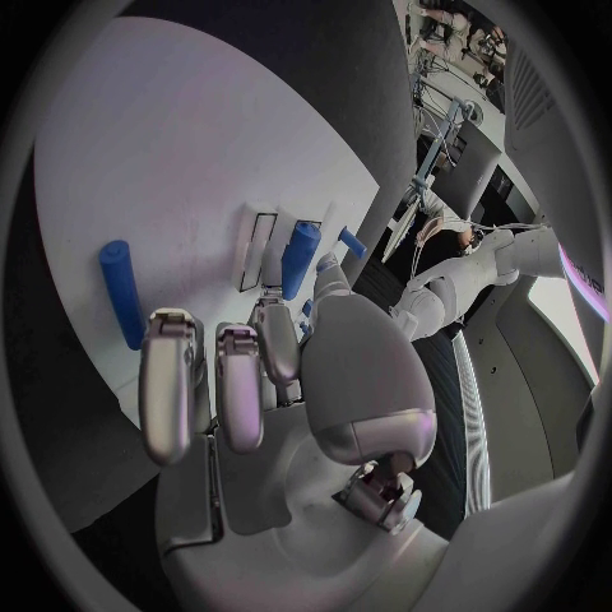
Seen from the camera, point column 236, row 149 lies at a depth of 0.076 m.
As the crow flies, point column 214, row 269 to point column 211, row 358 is 0.088 m.
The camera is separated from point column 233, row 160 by 0.079 m.
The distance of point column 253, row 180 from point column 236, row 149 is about 0.022 m.
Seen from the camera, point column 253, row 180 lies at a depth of 0.097 m.
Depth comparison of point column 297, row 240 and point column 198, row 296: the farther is point column 297, row 240.
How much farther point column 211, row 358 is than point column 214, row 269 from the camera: 0.049 m.
